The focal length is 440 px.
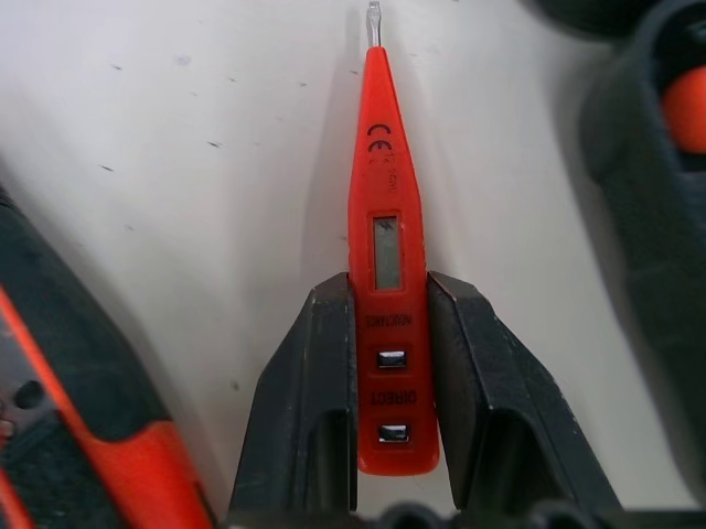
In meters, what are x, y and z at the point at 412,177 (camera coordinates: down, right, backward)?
(-0.019, 0.013, -0.094)

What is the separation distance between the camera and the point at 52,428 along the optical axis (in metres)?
0.078

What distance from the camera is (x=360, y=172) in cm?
9.5

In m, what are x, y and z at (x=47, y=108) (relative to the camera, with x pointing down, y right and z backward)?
(-0.040, -0.076, -0.108)

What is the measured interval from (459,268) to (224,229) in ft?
0.189

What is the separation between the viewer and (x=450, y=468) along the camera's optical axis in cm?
7.4

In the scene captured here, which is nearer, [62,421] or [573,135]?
[62,421]

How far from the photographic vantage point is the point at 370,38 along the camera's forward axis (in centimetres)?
11.6

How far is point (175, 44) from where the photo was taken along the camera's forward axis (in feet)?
0.373

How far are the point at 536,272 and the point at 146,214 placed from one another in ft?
0.314

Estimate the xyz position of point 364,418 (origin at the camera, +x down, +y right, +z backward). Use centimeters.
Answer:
(3.0, 0.2, -8.5)

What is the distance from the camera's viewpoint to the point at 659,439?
0.099 m

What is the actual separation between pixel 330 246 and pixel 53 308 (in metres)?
0.059

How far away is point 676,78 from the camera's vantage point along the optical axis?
0.101m

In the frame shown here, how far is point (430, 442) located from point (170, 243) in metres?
0.073

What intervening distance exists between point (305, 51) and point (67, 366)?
0.093m

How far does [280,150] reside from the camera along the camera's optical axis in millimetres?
110

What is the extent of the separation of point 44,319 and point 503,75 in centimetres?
12.3

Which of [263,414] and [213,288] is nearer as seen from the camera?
[263,414]

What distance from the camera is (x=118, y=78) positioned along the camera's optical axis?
11.1 centimetres

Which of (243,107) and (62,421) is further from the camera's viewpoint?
(243,107)
